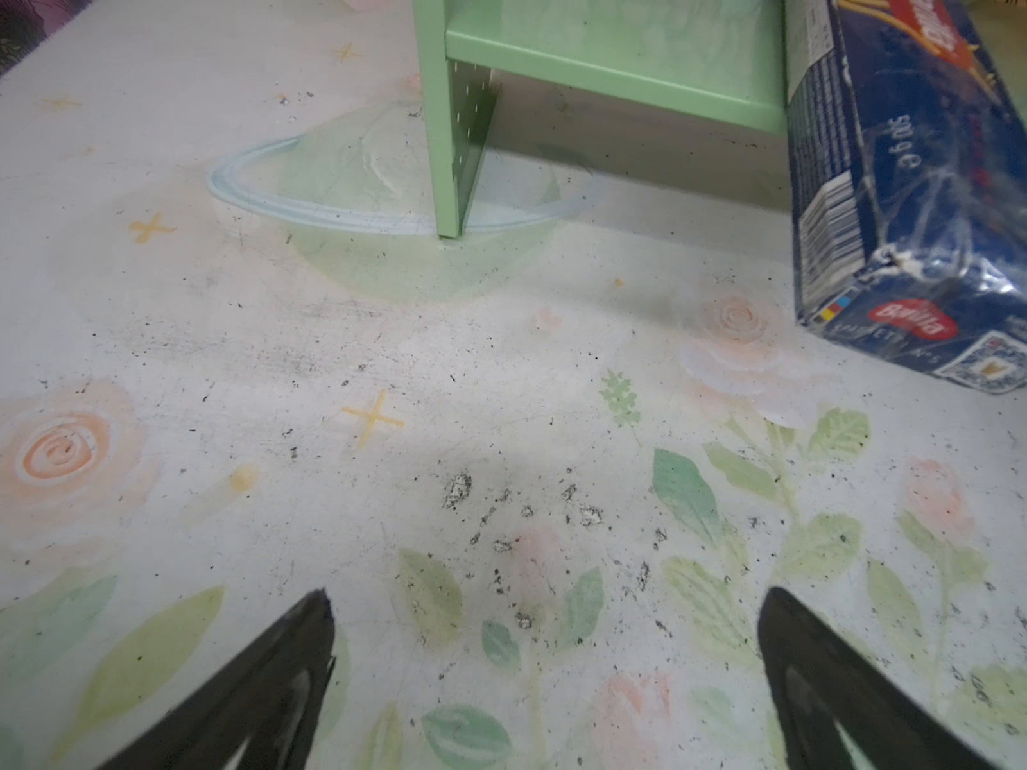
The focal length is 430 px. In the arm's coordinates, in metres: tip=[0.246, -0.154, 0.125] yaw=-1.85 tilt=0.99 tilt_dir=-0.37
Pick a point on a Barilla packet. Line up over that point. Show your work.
Barilla packet: at (947, 279)
Spot straight below the gripper: (518, 627)
Offset right in the image ≈ 0.101 m
Offset up in the image ≈ 0.073 m
Image right, in the arm's axes = (cos(yaw), sin(yaw)) = (cos(-1.85), sin(-1.85)) = (-0.276, -0.961)
Image up, in the arm's axes = (-sin(yaw), cos(yaw)) = (0.961, -0.276)
Move = offset right × image right + offset up × image up = 0.101 × (-0.276, -0.961) + 0.073 × (0.961, -0.276) = (0.042, -0.117) m
Target = tip + move = (0.246, -0.154) + (0.042, -0.117) = (0.288, -0.271) m
Length of the move = √(0.042² + (-0.117)²) = 0.124 m
Lined up already (within 0.02 m)? 0.124 ≥ 0.02, so no
